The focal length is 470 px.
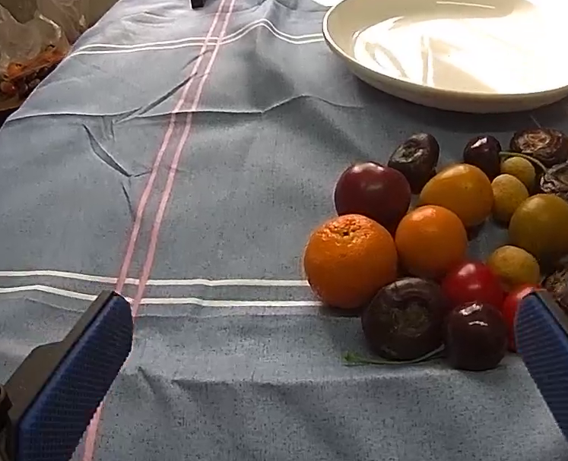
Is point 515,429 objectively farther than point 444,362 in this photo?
No

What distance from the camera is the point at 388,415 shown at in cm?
17.4

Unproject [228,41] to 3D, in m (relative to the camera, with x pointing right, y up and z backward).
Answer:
(-0.061, 0.196, -0.458)

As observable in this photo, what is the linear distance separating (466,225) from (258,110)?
0.640ft

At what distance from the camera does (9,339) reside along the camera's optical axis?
0.223 meters

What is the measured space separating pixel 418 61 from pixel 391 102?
0.222 ft

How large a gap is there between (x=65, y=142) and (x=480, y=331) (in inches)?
13.22

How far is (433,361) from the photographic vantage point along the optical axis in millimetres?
192

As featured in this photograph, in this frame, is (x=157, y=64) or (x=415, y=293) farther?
(x=157, y=64)

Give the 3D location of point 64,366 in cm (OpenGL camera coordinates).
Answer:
(-4.4, -2.8, -8.4)

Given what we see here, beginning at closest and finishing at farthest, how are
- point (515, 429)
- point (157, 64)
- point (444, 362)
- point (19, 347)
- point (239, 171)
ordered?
point (515, 429) → point (444, 362) → point (19, 347) → point (239, 171) → point (157, 64)

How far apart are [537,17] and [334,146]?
29.6 centimetres

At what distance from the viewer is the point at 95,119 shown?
37.5 cm

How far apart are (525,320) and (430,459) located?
8.7 cm

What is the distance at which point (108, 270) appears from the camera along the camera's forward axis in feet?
0.861

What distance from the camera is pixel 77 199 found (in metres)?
0.307

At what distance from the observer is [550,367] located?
8.8 centimetres

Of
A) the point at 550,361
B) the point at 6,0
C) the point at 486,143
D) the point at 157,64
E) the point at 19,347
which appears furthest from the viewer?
the point at 6,0

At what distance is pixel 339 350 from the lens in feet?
0.698

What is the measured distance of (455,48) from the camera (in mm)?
397

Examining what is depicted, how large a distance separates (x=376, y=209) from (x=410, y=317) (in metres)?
0.069

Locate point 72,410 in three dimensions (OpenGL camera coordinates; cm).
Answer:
(-4.3, -3.8, -8.4)

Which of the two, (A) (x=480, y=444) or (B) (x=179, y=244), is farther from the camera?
(B) (x=179, y=244)
